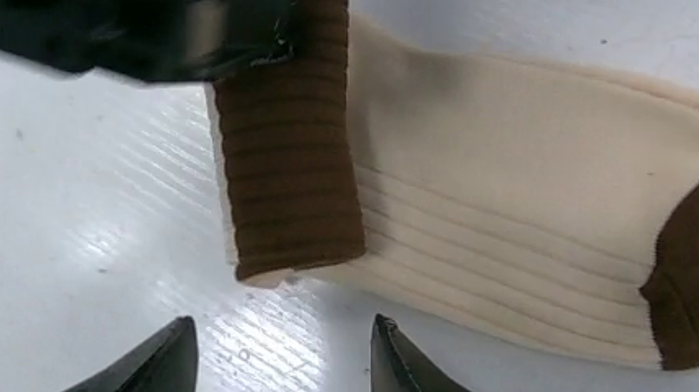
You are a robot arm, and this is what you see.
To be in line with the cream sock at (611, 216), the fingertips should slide 93 mm to the right.
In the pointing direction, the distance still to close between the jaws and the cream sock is 46 mm.
